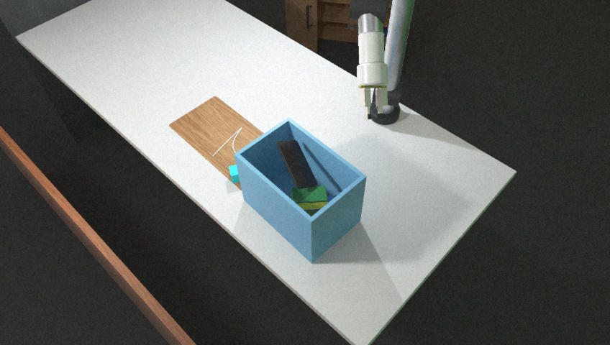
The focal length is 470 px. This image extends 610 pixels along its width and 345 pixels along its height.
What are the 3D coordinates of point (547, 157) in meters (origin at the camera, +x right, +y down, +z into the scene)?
(1.230, -0.075, 2.394)

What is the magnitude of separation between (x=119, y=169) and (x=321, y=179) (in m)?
1.402

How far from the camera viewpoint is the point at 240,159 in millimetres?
1261

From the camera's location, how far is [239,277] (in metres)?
2.023

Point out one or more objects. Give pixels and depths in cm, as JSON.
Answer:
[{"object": "sponge", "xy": [310, 197], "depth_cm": 125.0}, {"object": "phone", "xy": [296, 164], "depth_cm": 128.2}]

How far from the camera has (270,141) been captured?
1.341 m

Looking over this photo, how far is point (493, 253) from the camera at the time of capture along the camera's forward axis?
2.072m

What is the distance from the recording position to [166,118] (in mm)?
1665

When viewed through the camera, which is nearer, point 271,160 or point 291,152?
point 291,152

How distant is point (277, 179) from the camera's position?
1488 millimetres

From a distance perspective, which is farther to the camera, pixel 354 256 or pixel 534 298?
pixel 534 298

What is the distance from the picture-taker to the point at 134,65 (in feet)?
6.060

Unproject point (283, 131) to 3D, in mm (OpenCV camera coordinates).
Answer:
(-61, -117, 1361)

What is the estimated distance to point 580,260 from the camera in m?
2.043

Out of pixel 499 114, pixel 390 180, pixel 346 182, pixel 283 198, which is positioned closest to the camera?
pixel 283 198

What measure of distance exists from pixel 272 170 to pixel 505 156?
1477 millimetres

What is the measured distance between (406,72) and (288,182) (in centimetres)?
161.2

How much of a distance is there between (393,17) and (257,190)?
63.7 cm
